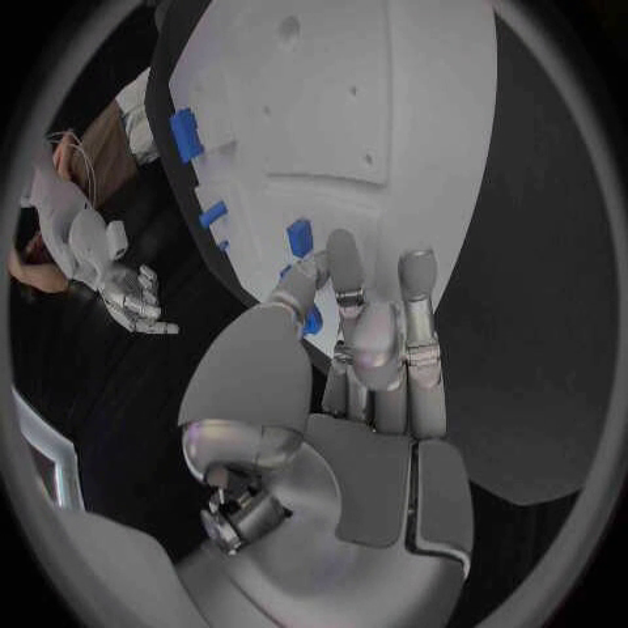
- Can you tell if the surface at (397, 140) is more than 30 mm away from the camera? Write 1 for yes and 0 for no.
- 1
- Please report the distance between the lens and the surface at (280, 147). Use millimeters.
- About 106 mm
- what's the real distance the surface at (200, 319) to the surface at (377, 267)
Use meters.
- About 1.119 m
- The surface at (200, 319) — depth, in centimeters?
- About 95.6 cm
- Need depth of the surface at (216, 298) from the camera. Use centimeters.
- About 106.2 cm
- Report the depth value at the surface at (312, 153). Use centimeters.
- About 9.6 cm
